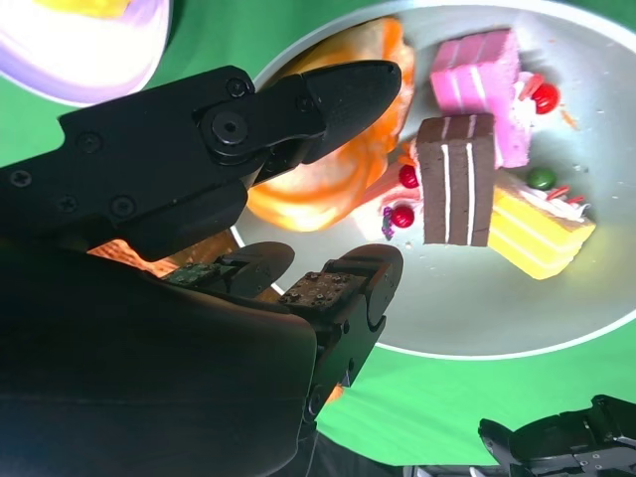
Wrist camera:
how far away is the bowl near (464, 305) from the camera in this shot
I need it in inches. 10 in or so.
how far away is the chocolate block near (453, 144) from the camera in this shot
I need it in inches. 7 in or so.
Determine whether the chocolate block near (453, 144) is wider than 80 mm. No
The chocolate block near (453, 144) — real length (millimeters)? I'd say 64 mm.
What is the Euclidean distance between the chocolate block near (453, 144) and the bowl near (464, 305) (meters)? About 0.12 m.
